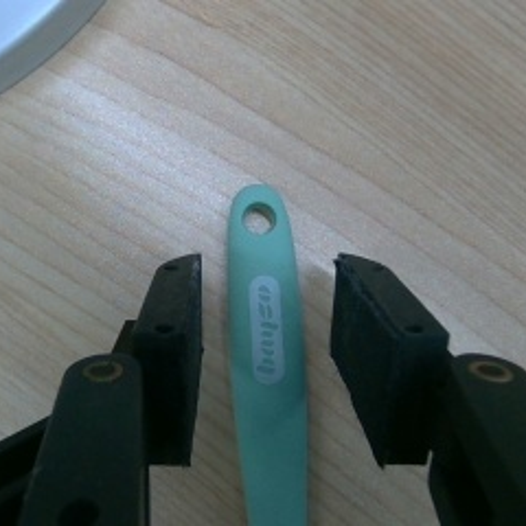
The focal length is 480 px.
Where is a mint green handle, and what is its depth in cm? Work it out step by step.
Pixel: (266, 334)
Edge pixels: (232, 356), (302, 354)
Size in pixels = sqrt((302 - 232)^2 + (356 - 354)^2) = 70 px
Actual size ≈ 1.7 cm
Distance from the camera = focal length * actual size / size in pixels = 480 * 1.7 / 70 = 11.7 cm
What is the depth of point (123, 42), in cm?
12.5
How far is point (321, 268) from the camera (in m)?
0.120
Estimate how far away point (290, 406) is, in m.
0.111
